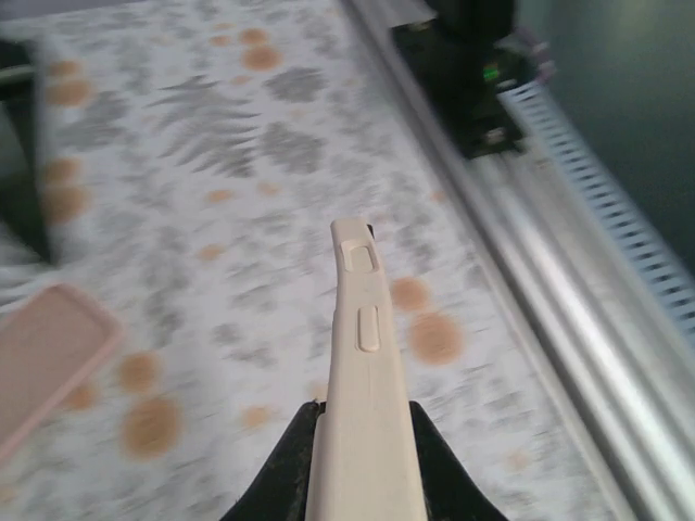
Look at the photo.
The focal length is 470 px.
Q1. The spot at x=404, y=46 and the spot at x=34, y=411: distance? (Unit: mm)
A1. roughly 471 mm

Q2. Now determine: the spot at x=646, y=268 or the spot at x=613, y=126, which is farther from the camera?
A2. the spot at x=613, y=126

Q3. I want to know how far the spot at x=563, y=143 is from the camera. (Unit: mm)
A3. roughly 445 mm

